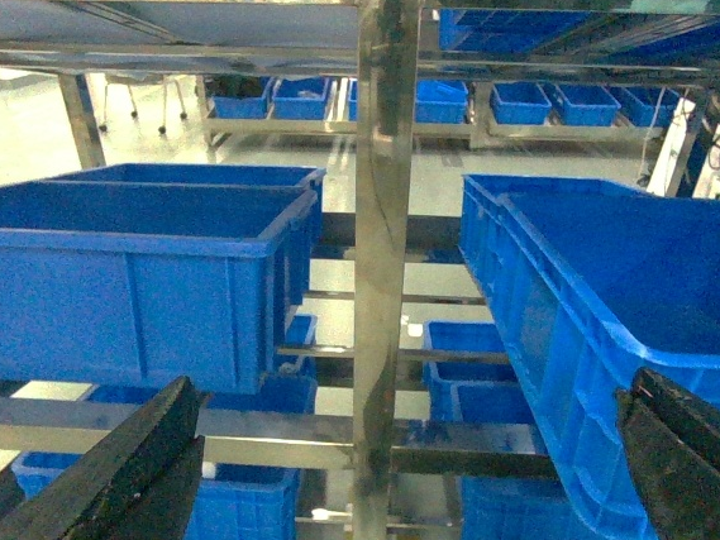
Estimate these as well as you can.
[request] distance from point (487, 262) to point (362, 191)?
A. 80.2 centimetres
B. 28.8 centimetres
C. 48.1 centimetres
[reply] C.
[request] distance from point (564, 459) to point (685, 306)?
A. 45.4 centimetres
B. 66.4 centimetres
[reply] A.
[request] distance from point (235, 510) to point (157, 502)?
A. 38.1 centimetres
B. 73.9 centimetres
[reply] B.
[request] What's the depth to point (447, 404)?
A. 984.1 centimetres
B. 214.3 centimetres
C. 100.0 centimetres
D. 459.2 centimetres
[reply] C.
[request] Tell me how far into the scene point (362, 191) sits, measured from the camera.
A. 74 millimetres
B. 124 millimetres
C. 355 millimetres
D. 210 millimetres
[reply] C.
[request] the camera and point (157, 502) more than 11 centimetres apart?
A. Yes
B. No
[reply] B.
